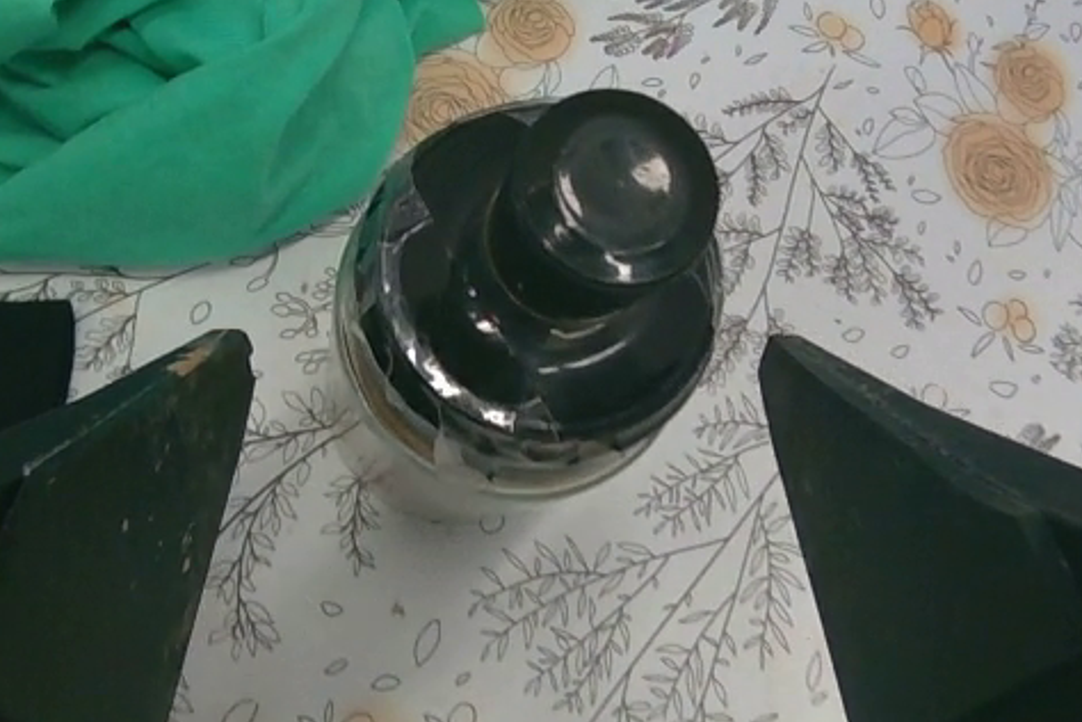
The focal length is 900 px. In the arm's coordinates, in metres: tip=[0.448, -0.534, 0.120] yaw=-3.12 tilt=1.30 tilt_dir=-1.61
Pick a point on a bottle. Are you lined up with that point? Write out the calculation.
Bottle: pixel (528, 295)
Going straight down, the gripper lands at: (505, 354)
Offset right in the picture ≈ -0.004 m
Offset up in the picture ≈ -0.002 m
Picture right, in the arm's axes = (cos(yaw), sin(yaw)) = (cos(-3.12), sin(-3.12)) = (-1.000, -0.022)
Picture up, in the arm's axes = (-sin(yaw), cos(yaw)) = (0.022, -1.000)
Move = offset right × picture right + offset up × picture up = -0.004 × (-1.000, -0.022) + (-0.002) × (0.022, -1.000) = (0.004, 0.002) m
New position = tip + move = (0.448, -0.534) + (0.004, 0.002) = (0.452, -0.532) m
Length of the move = √(0.004² + 0.002²) = 0.004 m
Lined up (within 0.02 m)? 0.004 < 0.02, so yes
